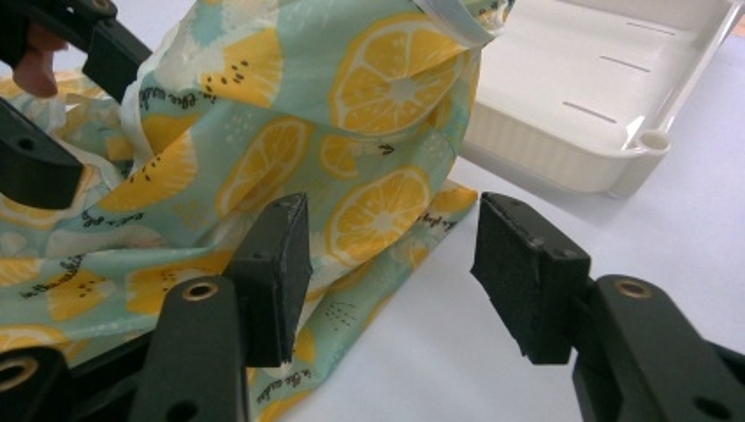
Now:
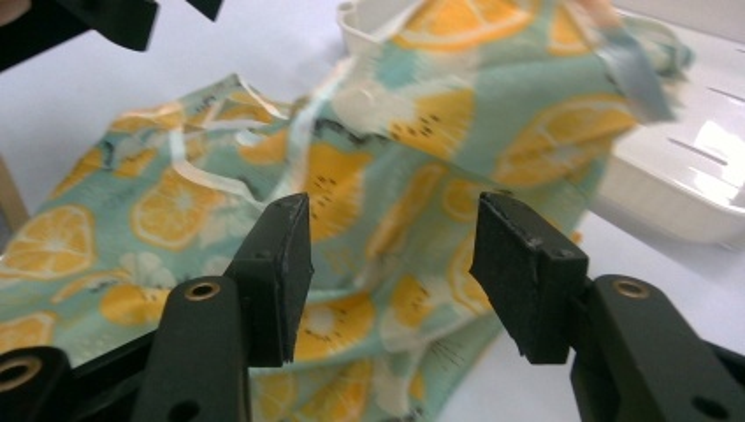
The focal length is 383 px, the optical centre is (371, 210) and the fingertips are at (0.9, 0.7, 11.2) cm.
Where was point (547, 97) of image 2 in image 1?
[349, 24]
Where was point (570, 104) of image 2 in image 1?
[379, 30]
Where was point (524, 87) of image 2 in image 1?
[323, 16]
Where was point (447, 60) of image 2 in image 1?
[250, 4]
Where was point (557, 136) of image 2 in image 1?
[383, 68]
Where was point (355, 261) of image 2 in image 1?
[207, 218]
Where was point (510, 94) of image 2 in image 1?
[311, 25]
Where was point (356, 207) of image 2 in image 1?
[190, 164]
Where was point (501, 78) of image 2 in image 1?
[299, 10]
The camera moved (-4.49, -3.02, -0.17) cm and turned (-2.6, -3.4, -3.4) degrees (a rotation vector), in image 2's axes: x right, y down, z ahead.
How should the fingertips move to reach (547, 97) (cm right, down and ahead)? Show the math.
Match in image 1: (349, 24)
Lens distortion: small
Without the rotation = (349, 24) rotated by (2.6, 3.4, 3.4) degrees = (383, 2)
Shift in x = 383 - 547 = -164 px
Pixels from centre = 383 - 371 = 12 px
Depth = (focal length * move right - pixels from centre * move ahead) / shift = (383 * (-4.49) - 12 * (-0.17)) / (-164) = (-1719.67 - (-2.04)) / (-164) = -1717.63 / (-164) = 10.5 cm
Right of the camera = (x - centre x) * depth / focal length = (547 - 371) * 10.5 / 383 = 4.8 cm
Down from the camera = (y - centre y) * depth / focal length = (97 - 210) * 10.5 / 383 = -3.1 cm
From the fingertips = (right, down, depth) - fingertips = (4.8, -3.1, 10.5) - (0.9, 0.7, 11.2) = (3.9, -3.8, -0.7) cm
Between the fingers? no
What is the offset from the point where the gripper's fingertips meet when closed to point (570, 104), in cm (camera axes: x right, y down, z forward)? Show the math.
Match in image 1: (379, 30)
Lens distortion: small
Without the rotation = (379, 30) rotated by (2.6, 3.4, 3.4) degrees = (414, 9)
Shift in x = 414 - 570 = -156 px
Pixels from centre = 414 - 371 = 43 px
Depth = (focal length * move right - pixels from centre * move ahead) / shift = (383 * (-4.49) - 43 * (-0.17)) / (-156) = (-1719.67 - (-7.31)) / (-156) = -1712.36 / (-156) = 11.0 cm
Right of the camera = (x - centre x) * depth / focal length = (570 - 371) * 11.0 / 383 = 5.7 cm
Down from the camera = (y - centre y) * depth / focal length = (104 - 210) * 11.0 / 383 = -3.0 cm
From the fingertips = (right, down, depth) - fingertips = (5.7, -3.0, 11.0) - (0.9, 0.7, 11.2) = (4.8, -3.7, -0.2) cm
Between the fingers? no
